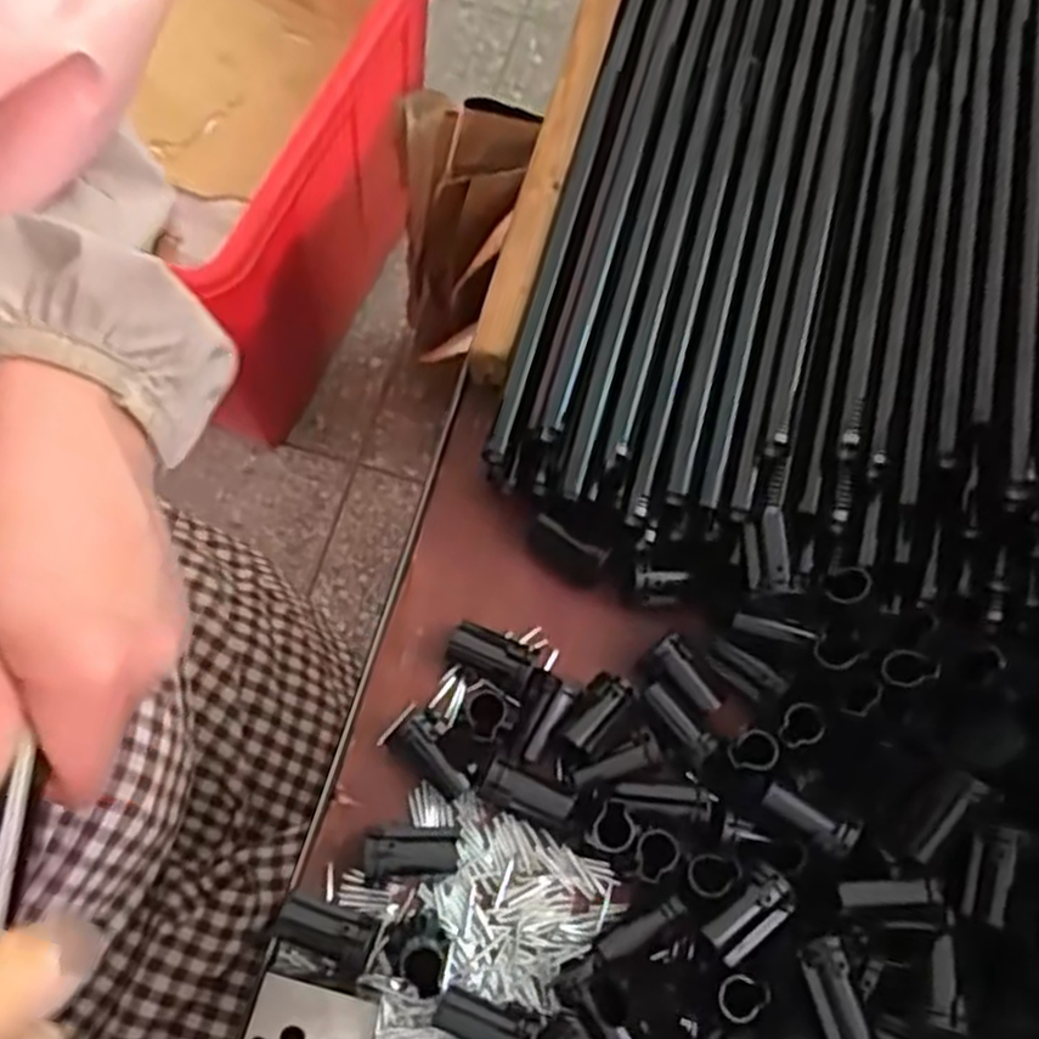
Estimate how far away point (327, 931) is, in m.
0.329
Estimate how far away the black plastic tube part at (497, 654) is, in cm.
36.5
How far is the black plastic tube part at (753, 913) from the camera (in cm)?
32.3
